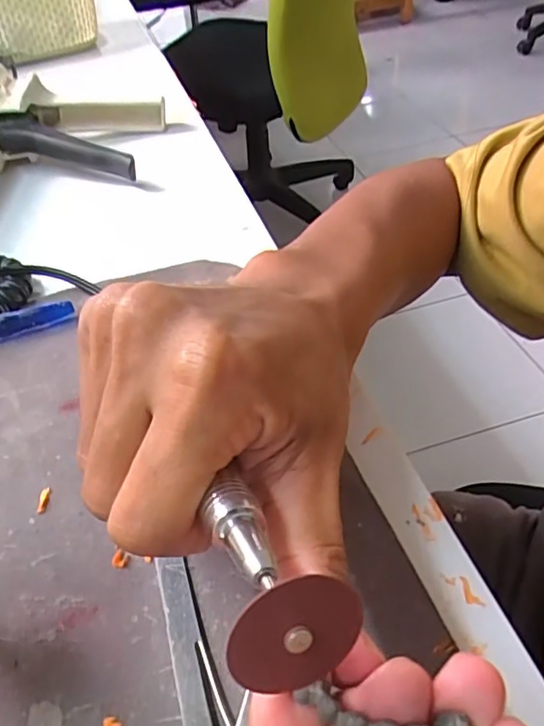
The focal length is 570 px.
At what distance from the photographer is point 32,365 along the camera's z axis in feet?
0.89

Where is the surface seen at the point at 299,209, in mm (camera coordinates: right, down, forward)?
(76, -439, 1690)

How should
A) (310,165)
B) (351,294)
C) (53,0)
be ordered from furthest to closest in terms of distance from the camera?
(310,165)
(53,0)
(351,294)

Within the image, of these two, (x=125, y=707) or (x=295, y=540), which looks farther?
(x=125, y=707)

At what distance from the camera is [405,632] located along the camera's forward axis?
0.586ft

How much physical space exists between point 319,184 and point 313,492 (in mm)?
1699

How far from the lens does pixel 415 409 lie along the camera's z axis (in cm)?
114.9

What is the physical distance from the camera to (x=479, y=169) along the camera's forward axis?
0.34m

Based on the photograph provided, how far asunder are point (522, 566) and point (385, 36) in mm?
2543

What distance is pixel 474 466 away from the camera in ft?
3.92

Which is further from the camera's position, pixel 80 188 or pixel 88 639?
pixel 80 188

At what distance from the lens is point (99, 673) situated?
6.74 inches

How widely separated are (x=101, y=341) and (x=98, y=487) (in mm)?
41

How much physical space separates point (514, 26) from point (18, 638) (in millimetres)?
2912

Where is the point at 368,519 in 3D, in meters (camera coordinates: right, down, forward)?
(0.035, 0.057, 0.207)

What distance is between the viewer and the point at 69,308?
11.34 inches

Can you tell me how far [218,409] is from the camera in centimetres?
13.2

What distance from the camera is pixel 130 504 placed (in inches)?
5.32

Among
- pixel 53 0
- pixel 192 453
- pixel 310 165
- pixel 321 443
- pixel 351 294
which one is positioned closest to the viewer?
pixel 192 453

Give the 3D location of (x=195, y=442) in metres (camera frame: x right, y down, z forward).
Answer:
(-0.018, 0.019, 0.132)

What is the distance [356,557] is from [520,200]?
22.0cm

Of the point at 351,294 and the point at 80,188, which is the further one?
the point at 80,188

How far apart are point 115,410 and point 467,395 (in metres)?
1.11
